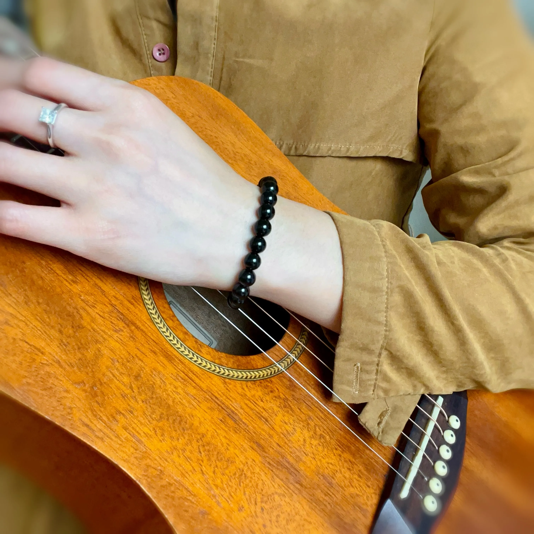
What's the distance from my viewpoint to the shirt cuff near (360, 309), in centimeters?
26.9 centimeters.
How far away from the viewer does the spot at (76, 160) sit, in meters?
0.237 meters.
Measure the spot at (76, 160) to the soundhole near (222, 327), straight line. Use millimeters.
141 millimeters.
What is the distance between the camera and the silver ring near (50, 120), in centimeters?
23.5 centimeters.
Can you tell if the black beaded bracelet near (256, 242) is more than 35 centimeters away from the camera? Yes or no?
No.
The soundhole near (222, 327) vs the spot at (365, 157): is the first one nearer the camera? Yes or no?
Yes.
